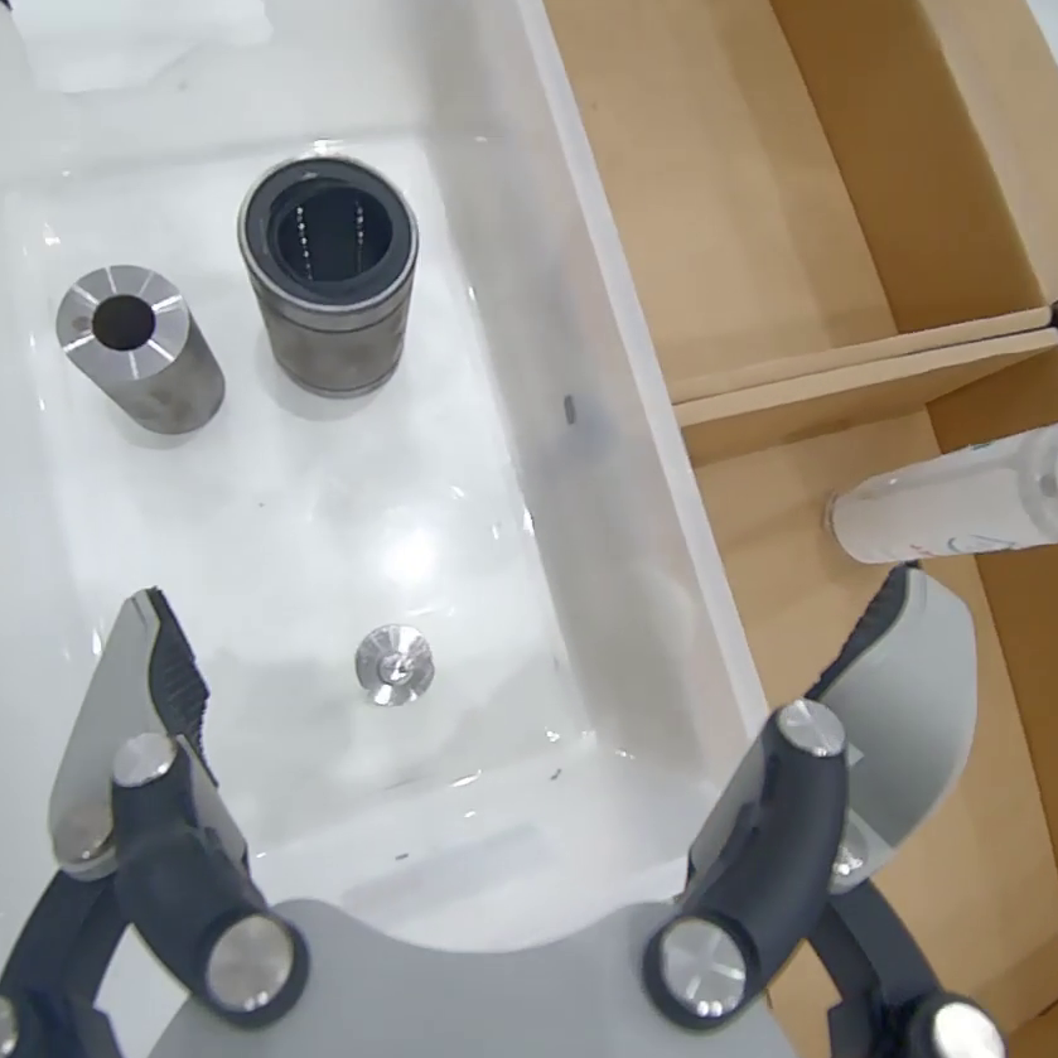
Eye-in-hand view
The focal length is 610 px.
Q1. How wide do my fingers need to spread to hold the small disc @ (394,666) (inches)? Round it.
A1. 1in

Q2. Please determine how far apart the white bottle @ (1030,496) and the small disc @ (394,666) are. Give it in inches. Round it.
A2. 9in

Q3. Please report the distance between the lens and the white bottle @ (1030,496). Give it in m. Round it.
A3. 0.19m

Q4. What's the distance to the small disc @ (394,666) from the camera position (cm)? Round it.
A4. 23cm

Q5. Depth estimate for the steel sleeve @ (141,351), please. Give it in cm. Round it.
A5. 18cm

